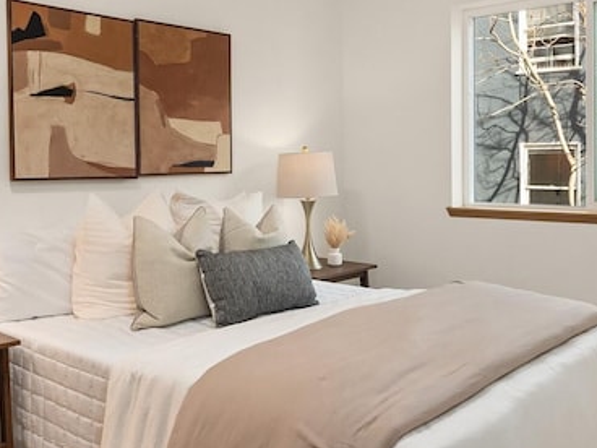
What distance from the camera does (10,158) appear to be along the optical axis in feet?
10.5

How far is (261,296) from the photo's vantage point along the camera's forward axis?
297cm

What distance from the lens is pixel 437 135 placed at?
4.61m

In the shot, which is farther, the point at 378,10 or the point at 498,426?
the point at 378,10

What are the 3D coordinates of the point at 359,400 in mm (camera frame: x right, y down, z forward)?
(157, 452, 1883)

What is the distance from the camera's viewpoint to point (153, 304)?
2895 millimetres

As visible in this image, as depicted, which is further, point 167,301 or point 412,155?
point 412,155

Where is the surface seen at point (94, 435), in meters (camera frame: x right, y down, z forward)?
(-0.68, 0.71, 2.45)

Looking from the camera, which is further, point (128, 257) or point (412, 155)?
point (412, 155)

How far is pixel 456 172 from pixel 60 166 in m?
2.46

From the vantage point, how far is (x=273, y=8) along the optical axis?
448 cm

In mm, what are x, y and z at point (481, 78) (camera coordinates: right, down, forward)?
(1179, -940, 4618)

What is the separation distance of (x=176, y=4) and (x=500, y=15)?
2023mm

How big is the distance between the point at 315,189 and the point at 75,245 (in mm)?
1567

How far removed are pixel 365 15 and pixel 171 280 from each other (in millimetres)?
2741

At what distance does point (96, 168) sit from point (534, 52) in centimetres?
268

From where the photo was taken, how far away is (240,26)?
4.28 meters

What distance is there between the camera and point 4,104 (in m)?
3.18

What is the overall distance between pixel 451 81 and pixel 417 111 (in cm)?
29

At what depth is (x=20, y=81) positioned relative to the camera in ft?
10.5

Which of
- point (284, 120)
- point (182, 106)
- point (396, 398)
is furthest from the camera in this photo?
point (284, 120)

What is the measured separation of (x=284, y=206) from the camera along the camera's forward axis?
15.2 ft

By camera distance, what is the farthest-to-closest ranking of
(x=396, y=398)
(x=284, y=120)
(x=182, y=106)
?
1. (x=284, y=120)
2. (x=182, y=106)
3. (x=396, y=398)
